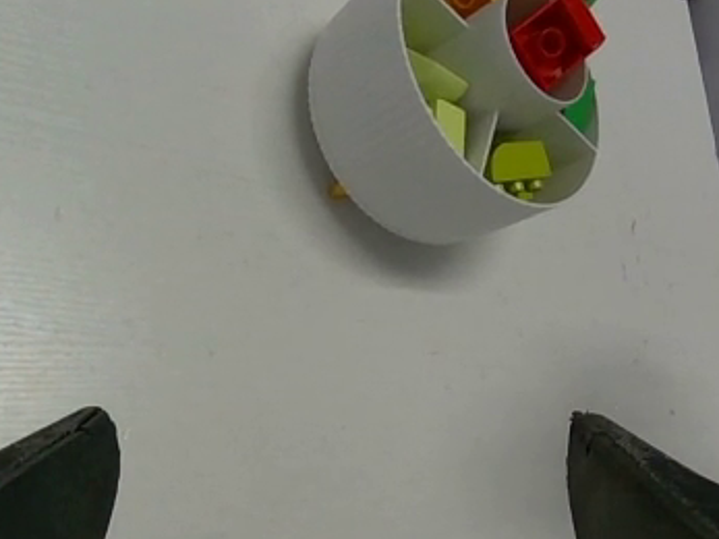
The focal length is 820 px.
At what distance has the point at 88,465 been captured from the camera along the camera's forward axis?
13.3cm

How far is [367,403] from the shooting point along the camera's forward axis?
424 millimetres

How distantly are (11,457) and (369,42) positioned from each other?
0.310 m

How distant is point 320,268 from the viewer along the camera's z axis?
1.404 feet

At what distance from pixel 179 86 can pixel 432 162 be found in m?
0.129

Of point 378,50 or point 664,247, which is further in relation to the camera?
point 664,247

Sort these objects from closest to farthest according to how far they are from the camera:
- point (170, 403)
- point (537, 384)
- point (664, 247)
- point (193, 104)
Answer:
point (170, 403) → point (193, 104) → point (537, 384) → point (664, 247)

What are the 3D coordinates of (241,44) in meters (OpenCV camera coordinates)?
(-0.062, -0.117, 0.437)

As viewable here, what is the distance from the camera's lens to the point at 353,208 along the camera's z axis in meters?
0.455

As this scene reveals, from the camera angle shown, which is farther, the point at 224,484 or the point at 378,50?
the point at 378,50

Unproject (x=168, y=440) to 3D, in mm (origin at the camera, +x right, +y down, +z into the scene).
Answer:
(-83, 74, 349)

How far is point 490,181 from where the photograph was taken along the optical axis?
39.6cm

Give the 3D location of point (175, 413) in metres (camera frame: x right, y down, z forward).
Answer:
(-0.081, 0.063, 0.355)

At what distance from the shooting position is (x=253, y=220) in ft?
1.346

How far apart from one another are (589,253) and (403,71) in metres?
0.271

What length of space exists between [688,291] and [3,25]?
53.5cm

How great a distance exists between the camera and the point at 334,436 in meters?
0.404

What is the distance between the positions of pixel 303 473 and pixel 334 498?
0.022 m

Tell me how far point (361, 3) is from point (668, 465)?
1.109 feet

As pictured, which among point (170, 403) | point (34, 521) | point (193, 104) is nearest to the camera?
point (34, 521)

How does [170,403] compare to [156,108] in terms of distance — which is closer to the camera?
[170,403]

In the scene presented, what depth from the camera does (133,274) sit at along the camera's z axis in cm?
36.2

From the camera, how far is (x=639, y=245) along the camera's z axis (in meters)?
0.633
